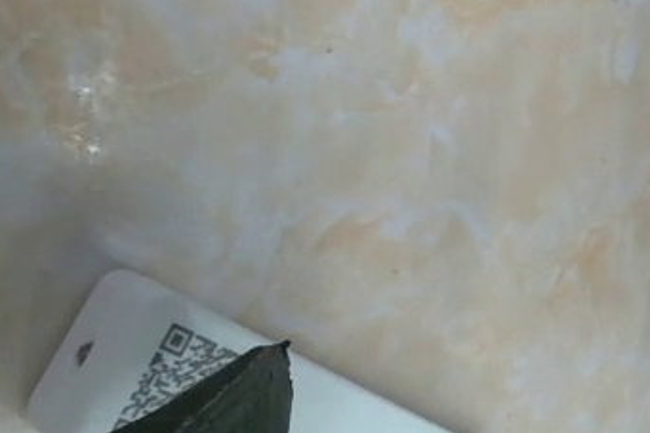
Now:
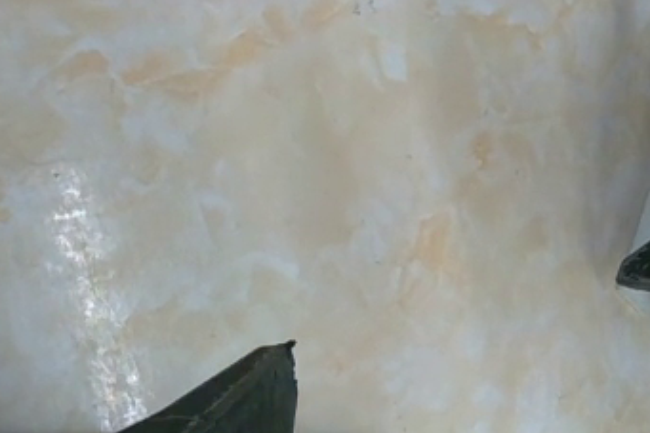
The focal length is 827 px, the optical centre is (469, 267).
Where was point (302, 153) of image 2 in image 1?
[527, 118]
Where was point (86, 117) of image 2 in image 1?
[374, 3]
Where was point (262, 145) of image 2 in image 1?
[499, 96]
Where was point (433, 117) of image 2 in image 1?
[635, 129]
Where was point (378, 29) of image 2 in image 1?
[624, 23]
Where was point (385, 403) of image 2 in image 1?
[504, 397]
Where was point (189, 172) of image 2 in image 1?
[435, 97]
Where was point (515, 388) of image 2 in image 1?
[604, 423]
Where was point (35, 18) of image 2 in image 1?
out of view
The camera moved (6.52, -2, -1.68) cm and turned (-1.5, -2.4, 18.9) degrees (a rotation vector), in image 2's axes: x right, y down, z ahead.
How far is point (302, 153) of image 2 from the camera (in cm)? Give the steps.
In image 1: (527, 118)
Lens distortion: small
Without the rotation = (527, 118) rotated by (1.5, 2.4, -18.9) degrees = (506, 79)
Disparity in x = 506 − 302 = 204 px
Pixels from centre = 506 − 469 = 37 px
Depth = (focal length × move right − pixels from centre × move ahead) / disparity = (827 × 6.52 − 37 × (-1.68)) / 204 = (5392.04 − (-62.16)) / 204 = 5454.2 / 204 = 26.7 cm
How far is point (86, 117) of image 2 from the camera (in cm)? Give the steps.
In image 1: (374, 3)
Lens distortion: small
Without the rotation = (374, 3) rotated by (1.5, 2.4, -18.9) degrees = (324, 21)
Disparity in x = 324 − 86 = 238 px
Pixels from centre = 324 − 469 = -145 px
Depth = (focal length × move right − pixels from centre × move ahead) / disparity = (827 × 6.52 − (-145) × (-1.68)) / 238 = (5392.04 − 243.6) / 238 = 5148.44 / 238 = 21.6 cm
